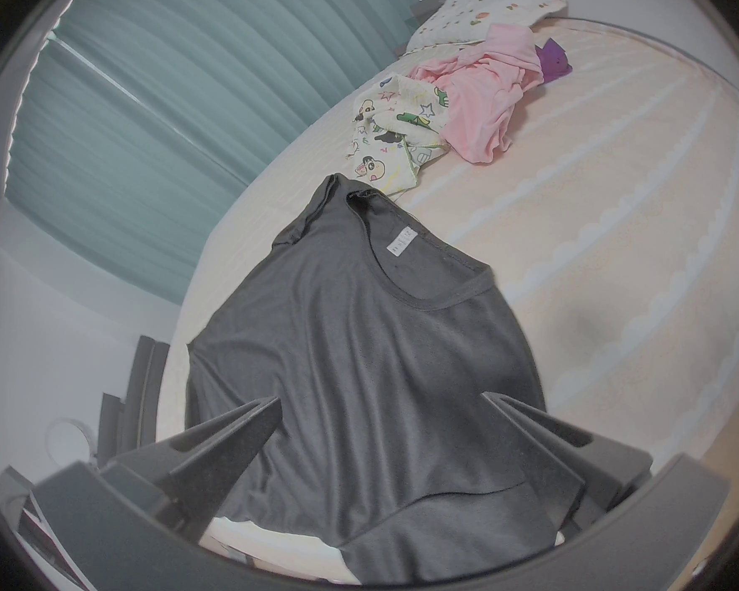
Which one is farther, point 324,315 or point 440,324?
point 324,315

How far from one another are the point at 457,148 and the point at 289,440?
1.220ft

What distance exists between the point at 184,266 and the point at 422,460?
2431 millimetres

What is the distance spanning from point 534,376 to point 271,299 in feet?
1.087

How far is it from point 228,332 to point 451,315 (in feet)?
1.284

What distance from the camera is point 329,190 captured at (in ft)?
1.070

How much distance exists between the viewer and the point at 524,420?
0.060 m

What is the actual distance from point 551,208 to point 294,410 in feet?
1.026

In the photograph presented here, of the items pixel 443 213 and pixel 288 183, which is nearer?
pixel 443 213

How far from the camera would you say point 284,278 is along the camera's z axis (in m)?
0.322

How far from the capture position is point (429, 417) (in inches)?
5.30

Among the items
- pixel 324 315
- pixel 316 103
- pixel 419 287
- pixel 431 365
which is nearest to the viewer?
pixel 431 365

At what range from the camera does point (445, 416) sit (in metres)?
0.129

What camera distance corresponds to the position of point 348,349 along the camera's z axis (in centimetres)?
20.1

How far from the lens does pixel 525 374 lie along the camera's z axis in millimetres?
112

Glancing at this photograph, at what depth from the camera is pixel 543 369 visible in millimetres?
112

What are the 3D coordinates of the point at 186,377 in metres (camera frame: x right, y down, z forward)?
(-0.485, 0.217, 0.452)

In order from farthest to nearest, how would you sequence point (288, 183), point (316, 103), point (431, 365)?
point (316, 103), point (288, 183), point (431, 365)

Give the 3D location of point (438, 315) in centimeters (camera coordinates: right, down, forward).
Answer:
(5.4, 1.6, 16.5)

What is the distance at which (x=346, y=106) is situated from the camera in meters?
0.693

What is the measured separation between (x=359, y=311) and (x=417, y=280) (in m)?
0.064

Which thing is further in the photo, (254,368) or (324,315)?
(254,368)

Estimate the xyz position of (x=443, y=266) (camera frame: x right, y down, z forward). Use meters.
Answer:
(0.064, -0.025, 0.181)
